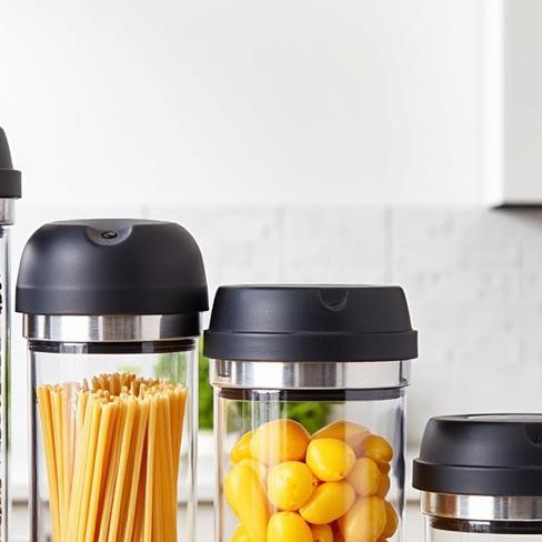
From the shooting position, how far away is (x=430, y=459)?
937 mm

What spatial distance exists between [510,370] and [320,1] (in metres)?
0.90

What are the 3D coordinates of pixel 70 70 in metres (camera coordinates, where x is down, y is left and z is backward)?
(-0.44, 0.44, -3.22)

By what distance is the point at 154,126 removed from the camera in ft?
10.5

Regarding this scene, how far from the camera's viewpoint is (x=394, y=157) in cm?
317

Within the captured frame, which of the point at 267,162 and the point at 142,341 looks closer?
the point at 142,341

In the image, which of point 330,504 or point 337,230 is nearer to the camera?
point 330,504

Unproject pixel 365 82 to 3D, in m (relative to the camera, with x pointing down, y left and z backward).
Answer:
(-0.41, -0.21, -3.18)

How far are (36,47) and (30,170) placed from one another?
0.88 ft

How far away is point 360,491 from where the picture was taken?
895 mm

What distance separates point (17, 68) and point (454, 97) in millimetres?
957

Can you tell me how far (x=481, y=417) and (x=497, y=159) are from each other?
1.87 m

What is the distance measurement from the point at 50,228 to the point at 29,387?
103 millimetres

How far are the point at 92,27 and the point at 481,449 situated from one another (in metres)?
2.46

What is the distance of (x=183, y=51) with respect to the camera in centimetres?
322

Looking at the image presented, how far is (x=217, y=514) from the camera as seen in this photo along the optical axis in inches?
37.3

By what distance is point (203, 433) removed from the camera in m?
2.91

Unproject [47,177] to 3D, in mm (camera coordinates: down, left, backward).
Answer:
(-204, 487, -3217)

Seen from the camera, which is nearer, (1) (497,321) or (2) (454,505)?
(2) (454,505)

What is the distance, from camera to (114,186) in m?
3.21

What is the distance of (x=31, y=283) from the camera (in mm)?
933
